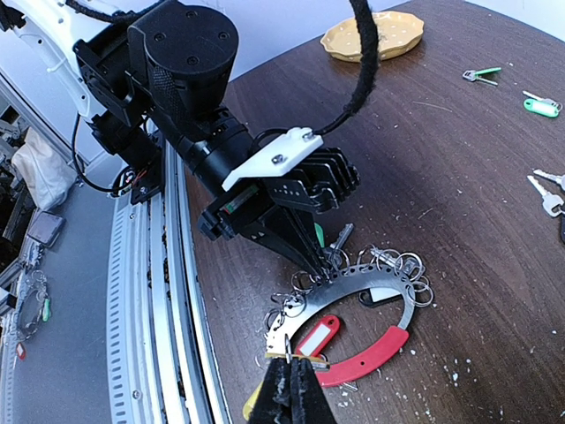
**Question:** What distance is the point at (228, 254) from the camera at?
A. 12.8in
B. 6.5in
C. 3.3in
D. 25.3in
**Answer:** A

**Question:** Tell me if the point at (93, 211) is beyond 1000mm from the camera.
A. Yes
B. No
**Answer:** B

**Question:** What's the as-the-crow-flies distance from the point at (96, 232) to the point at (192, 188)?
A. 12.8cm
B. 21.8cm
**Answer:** B

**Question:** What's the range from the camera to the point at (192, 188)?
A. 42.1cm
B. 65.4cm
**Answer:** A

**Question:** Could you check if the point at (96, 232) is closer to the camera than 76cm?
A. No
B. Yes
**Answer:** B

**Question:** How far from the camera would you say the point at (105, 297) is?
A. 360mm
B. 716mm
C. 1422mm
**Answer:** A

